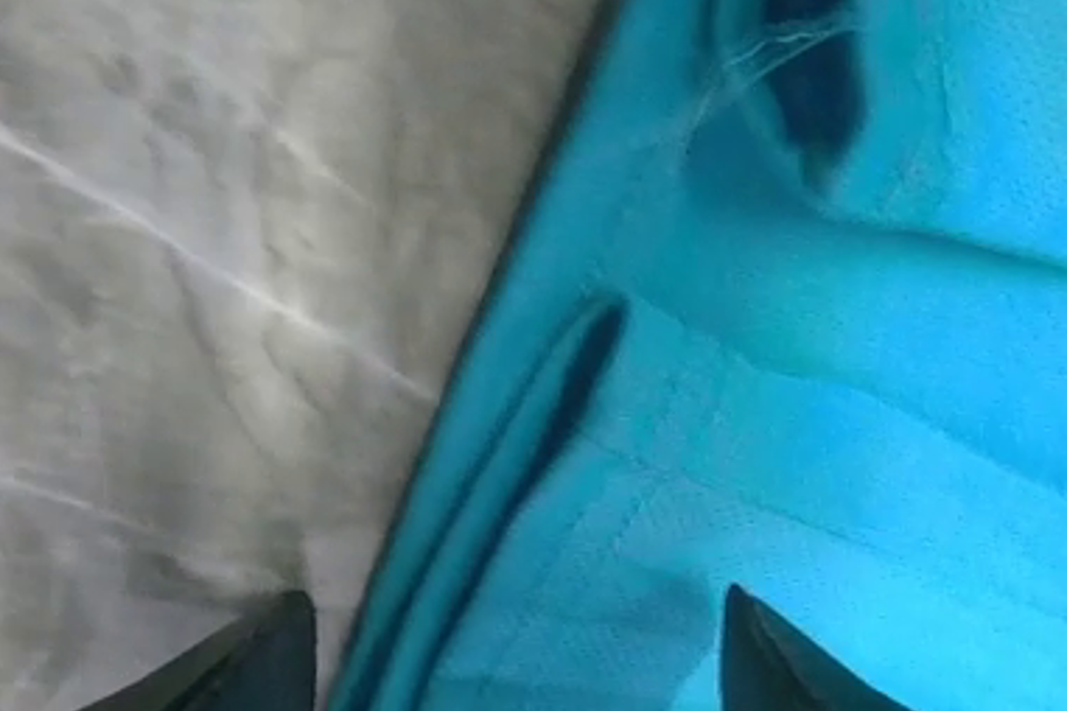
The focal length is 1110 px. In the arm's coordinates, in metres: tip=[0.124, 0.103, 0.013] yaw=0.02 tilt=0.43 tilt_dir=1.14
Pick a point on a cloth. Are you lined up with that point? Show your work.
Cloth: at (1023, 376)
Spot straight below the gripper: (509, 614)
Offset right in the image ≈ 0.074 m
Offset up in the image ≈ 0.028 m
Image right, in the arm's axes = (cos(yaw), sin(yaw)) = (cos(0.02), sin(0.02)) = (1.000, 0.020)
Image up, in the arm's axes = (-sin(yaw), cos(yaw)) = (-0.020, 1.000)
Move = offset right × image right + offset up × image up = 0.074 × (1.000, 0.020) + 0.028 × (-0.020, 1.000) = (0.073, 0.029) m
Target = tip + move = (0.124, 0.103) + (0.073, 0.029) = (0.197, 0.132) m
Length of the move = √(0.073² + 0.029²) = 0.079 m
Lined up (within 0.02 m)? 0.079 ≥ 0.02, so no
